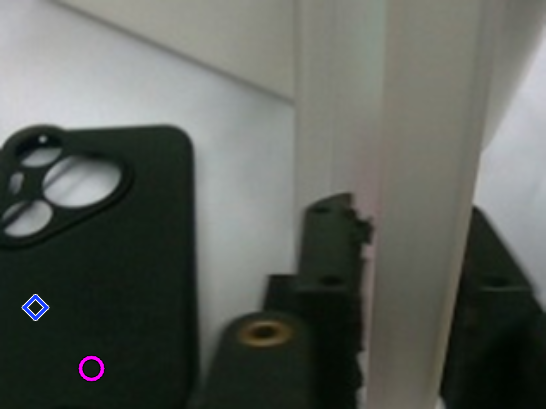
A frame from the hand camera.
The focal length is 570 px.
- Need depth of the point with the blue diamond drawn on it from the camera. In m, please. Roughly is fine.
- 0.20 meters
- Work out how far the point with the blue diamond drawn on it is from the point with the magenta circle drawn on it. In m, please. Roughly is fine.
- 0.03 meters
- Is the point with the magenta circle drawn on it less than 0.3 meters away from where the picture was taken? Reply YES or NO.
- YES
